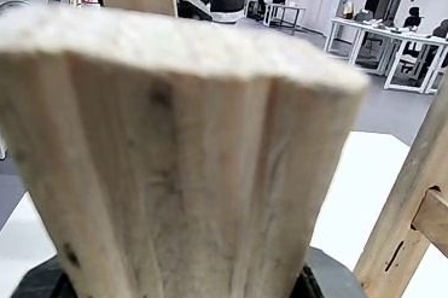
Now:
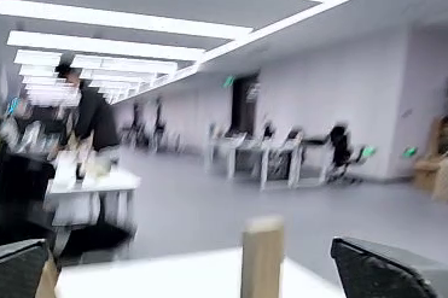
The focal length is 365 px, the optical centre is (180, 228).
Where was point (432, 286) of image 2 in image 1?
on the gripper
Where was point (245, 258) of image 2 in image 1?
out of view
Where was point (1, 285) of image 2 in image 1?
on the gripper
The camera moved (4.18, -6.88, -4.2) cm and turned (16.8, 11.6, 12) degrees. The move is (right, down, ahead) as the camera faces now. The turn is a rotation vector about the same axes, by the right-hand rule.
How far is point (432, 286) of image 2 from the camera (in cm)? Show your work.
Same point in image 1: it moves with the camera, so can't triangulate
Depth by eye ~ 6.3 cm
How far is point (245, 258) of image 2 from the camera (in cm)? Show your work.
Same point in image 1: out of view, so can't triangulate
Depth by eye ~ 26.6 cm
